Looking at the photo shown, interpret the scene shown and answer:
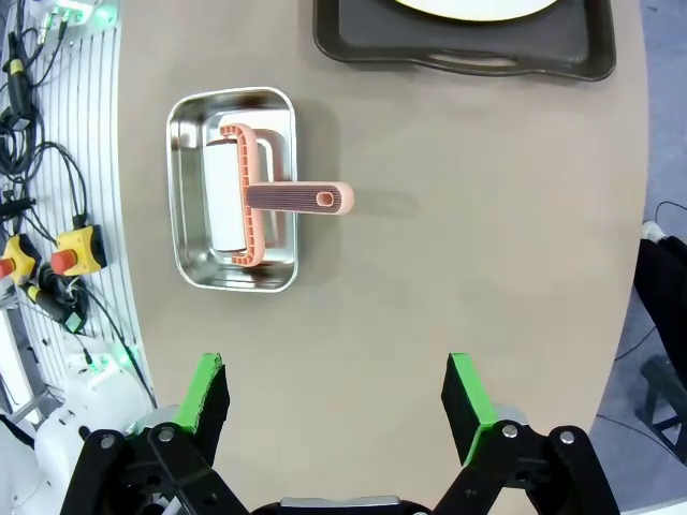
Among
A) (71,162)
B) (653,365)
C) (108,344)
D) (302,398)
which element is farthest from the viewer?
(653,365)

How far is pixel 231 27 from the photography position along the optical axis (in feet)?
1.133

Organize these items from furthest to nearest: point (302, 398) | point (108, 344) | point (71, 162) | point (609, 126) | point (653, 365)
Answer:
point (653, 365) → point (108, 344) → point (71, 162) → point (302, 398) → point (609, 126)

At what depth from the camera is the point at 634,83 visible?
29.0 cm

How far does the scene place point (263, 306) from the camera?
0.422m

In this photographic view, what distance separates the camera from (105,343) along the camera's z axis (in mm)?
661

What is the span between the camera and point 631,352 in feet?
3.974

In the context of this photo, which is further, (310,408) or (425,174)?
(310,408)

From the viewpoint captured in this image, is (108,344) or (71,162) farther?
(108,344)

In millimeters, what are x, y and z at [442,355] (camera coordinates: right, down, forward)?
(105, 100, 403)

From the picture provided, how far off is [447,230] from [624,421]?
1.614 m

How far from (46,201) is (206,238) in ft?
1.659

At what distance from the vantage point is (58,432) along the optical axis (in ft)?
1.571

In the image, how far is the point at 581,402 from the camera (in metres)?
0.391

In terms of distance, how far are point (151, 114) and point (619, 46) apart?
513mm

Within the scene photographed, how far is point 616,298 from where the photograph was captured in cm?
35.3

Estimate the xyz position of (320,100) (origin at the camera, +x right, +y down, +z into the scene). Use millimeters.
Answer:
(-24, -156, 354)

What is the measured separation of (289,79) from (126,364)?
61.4 centimetres

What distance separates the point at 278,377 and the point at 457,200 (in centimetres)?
28.3

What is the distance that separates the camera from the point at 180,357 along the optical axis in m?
0.464

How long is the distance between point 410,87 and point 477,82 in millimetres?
64

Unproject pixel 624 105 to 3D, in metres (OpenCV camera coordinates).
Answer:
(0.282, -0.159, 0.300)

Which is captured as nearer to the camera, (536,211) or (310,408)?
(536,211)
